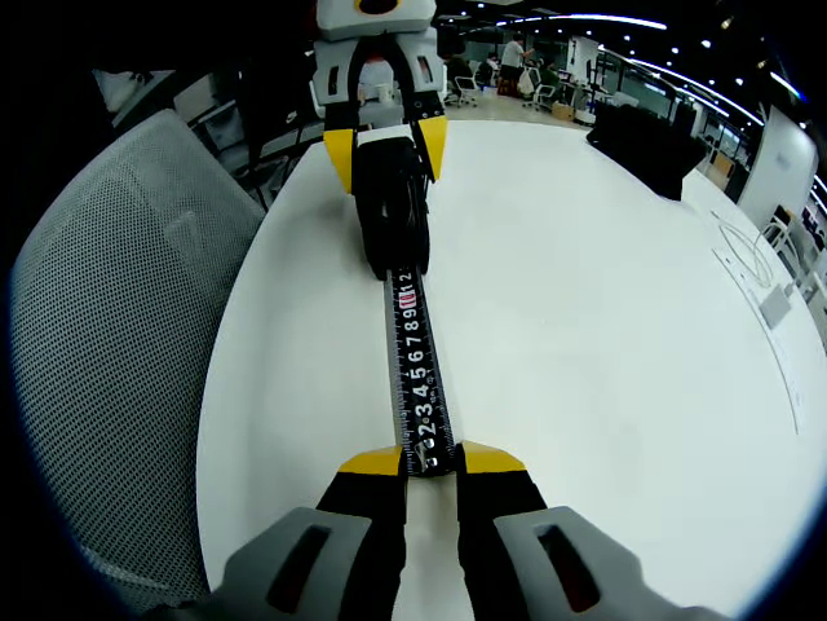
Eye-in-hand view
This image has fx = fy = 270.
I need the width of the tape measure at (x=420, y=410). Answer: 0.026 m.
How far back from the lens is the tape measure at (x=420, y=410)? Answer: 0.129 m.
